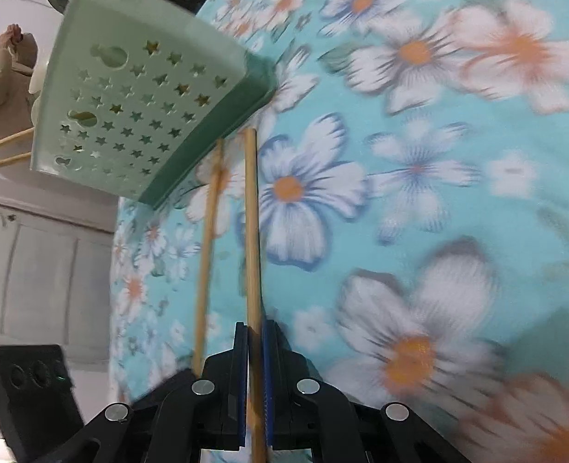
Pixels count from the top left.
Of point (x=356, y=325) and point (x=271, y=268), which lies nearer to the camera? point (x=356, y=325)
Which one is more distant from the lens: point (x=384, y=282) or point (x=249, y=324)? point (x=249, y=324)
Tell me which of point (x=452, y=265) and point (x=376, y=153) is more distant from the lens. point (x=376, y=153)
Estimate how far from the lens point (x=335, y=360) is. 8.9 cm
